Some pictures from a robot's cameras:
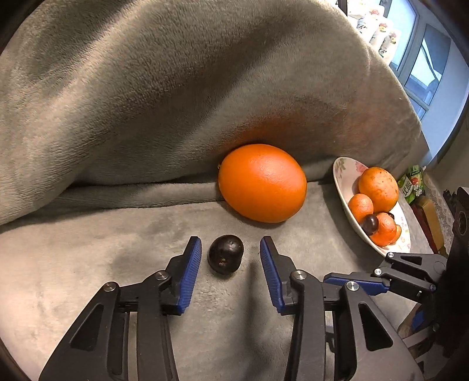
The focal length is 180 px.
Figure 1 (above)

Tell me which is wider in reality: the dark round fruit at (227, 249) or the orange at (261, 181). orange
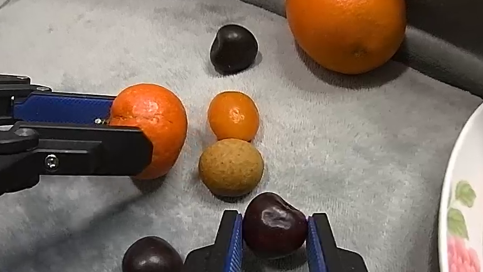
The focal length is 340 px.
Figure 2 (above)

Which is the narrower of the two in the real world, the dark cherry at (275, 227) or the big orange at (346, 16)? dark cherry
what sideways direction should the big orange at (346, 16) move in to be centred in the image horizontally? left
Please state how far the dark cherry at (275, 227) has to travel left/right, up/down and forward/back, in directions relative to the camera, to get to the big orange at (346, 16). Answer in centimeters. 3 right, 9 up, 3 forward
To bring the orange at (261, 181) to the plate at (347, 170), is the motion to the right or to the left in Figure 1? right
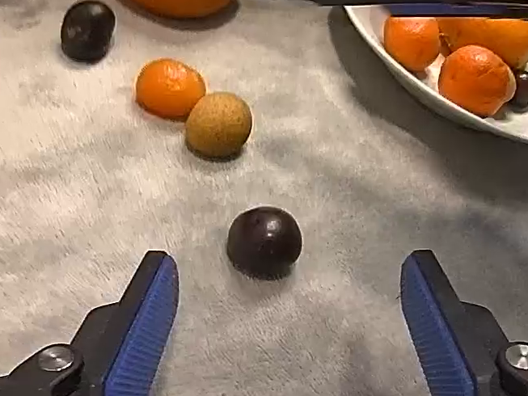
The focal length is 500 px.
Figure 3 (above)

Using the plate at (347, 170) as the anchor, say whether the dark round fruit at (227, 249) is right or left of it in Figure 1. left
